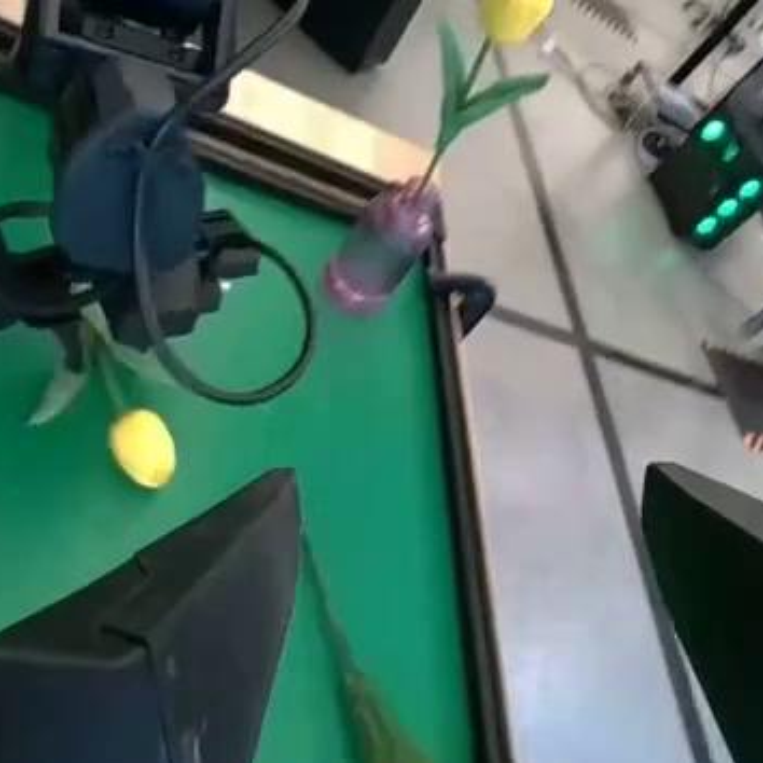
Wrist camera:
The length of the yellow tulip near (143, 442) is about 5 centimeters.
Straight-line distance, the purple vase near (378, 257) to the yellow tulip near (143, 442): 25 centimeters.
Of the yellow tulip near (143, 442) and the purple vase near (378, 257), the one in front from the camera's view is the yellow tulip.
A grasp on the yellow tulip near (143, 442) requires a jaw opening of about 4 centimeters.
